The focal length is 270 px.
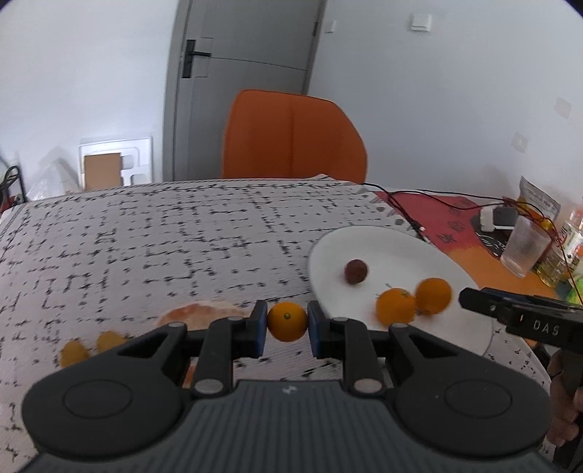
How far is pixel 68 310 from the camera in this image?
0.566 feet

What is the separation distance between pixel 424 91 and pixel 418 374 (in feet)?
3.559

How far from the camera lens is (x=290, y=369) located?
0.612 feet

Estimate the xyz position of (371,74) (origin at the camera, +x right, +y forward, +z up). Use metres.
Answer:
(0.381, 1.048, 0.785)

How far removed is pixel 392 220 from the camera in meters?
0.427

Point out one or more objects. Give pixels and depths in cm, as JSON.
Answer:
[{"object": "small mandarin", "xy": [287, 322], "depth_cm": 12.7}]

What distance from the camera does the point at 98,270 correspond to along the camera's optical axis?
22.1 centimetres

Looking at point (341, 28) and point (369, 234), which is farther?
point (341, 28)

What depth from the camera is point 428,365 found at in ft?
0.207

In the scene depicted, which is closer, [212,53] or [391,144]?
[391,144]

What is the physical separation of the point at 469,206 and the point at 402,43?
2.487 feet

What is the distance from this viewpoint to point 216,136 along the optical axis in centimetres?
148.2

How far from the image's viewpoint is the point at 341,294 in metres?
0.250

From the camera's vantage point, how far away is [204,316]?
195 millimetres

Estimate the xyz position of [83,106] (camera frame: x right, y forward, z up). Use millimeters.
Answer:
(-1137, 1026, 754)

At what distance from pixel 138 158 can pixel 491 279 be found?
5.388ft

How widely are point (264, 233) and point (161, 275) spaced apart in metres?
0.136

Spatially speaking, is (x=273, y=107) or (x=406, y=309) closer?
(x=406, y=309)
